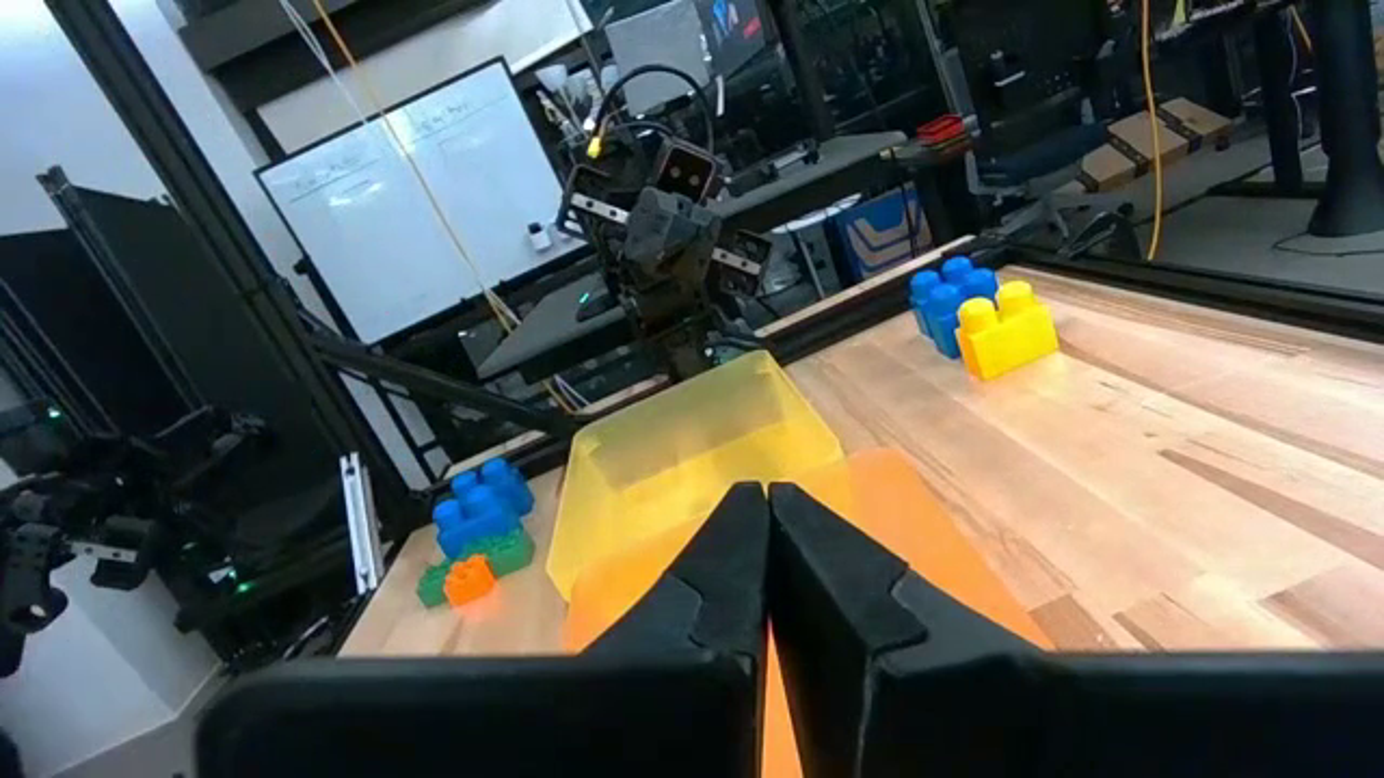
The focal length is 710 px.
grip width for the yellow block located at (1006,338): 0.069m.
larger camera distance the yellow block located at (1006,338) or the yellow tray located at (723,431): The yellow tray.
